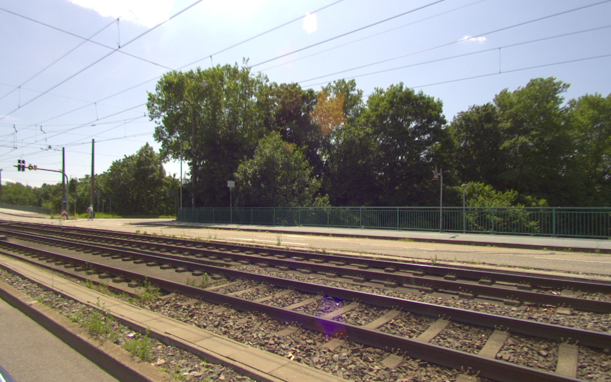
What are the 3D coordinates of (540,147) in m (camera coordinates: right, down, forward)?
(27.74, -4.98, 44.16)

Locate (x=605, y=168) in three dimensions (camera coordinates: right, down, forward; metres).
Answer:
(45.43, -3.20, 57.18)

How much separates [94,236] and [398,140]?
28.9 meters

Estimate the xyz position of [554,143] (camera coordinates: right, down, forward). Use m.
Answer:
(29.11, -5.37, 43.81)

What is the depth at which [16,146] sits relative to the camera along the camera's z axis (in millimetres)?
24881

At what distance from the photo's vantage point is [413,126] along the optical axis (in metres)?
38.5

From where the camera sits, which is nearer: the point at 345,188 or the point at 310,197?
the point at 310,197

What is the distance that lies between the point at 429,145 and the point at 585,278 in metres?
38.4

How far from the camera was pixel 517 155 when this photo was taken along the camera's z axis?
4414cm

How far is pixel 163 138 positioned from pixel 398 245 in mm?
33737

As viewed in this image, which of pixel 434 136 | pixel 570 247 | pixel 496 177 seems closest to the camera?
pixel 570 247

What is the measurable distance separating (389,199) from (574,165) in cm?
2692

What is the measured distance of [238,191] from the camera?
3420 cm

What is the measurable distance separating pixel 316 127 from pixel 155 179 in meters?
30.2

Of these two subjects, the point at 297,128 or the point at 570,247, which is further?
the point at 297,128

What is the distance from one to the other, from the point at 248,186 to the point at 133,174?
117ft

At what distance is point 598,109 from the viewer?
4960 cm

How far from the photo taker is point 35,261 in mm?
9182

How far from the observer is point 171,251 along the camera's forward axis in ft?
36.3

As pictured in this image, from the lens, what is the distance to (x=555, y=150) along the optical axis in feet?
144

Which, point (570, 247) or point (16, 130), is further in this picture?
point (16, 130)

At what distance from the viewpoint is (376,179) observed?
1547 inches

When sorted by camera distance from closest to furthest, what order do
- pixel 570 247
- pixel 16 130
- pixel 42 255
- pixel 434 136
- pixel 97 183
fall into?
1. pixel 42 255
2. pixel 570 247
3. pixel 16 130
4. pixel 434 136
5. pixel 97 183
